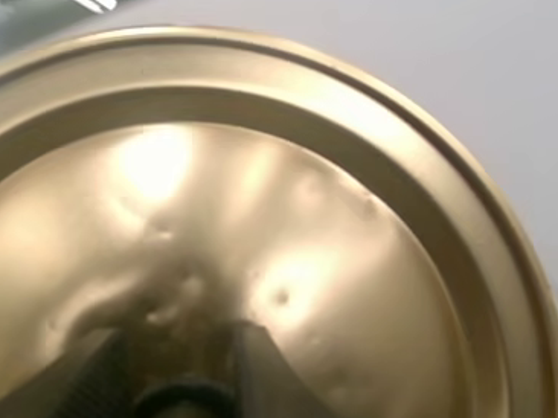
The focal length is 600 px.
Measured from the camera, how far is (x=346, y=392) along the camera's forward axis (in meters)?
0.139

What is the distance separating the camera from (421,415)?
14.1 centimetres

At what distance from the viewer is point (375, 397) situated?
0.139m

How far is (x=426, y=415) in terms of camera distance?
0.141 meters

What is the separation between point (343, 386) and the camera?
0.139 m

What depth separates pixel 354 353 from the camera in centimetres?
13.9
